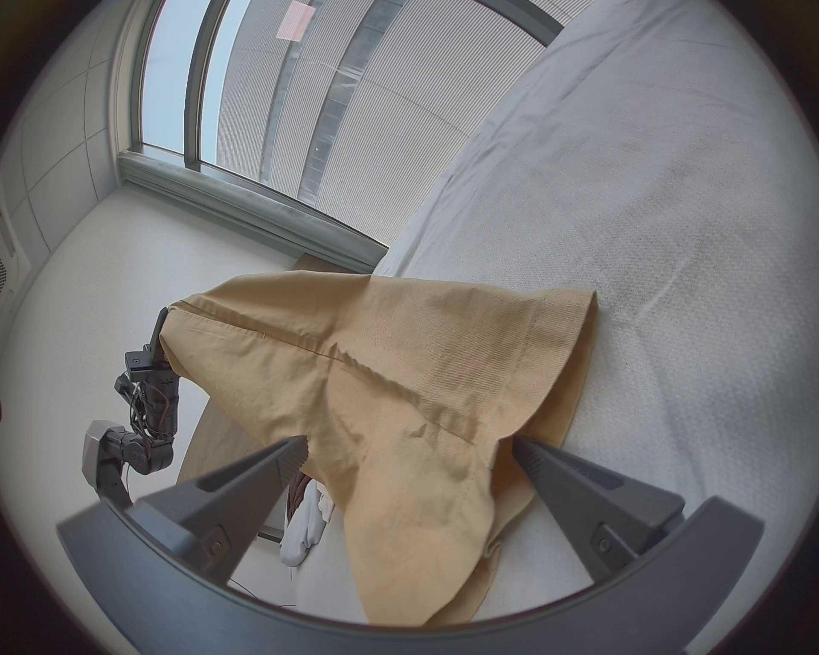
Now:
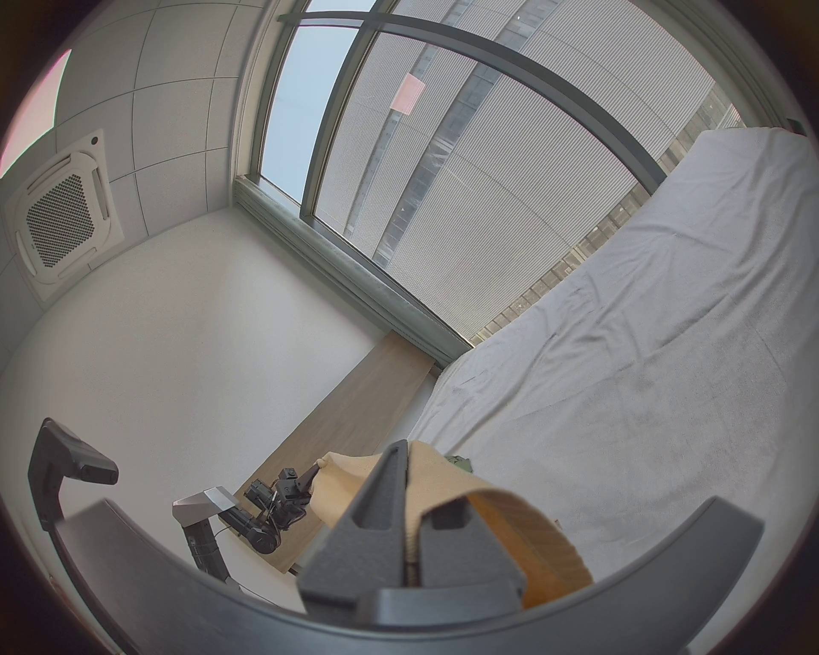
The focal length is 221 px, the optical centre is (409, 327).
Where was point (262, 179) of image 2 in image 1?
[145, 146]
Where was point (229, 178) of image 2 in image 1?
[112, 158]
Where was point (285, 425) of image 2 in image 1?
hidden
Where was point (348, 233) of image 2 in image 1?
[237, 165]
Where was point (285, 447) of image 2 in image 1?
[214, 402]
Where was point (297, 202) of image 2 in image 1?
[180, 153]
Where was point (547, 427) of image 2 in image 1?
[443, 248]
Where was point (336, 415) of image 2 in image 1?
hidden
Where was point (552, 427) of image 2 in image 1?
[448, 245]
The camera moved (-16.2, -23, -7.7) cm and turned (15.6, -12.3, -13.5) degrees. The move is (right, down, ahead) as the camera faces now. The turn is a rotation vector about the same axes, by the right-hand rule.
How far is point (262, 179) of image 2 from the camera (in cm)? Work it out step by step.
In image 1: (145, 146)
Lens distortion: too large to triangulate
Estimated depth ≈ 163.8 cm
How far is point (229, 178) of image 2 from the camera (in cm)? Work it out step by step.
In image 1: (112, 158)
Lens distortion: too large to triangulate
Estimated depth ≈ 142.2 cm
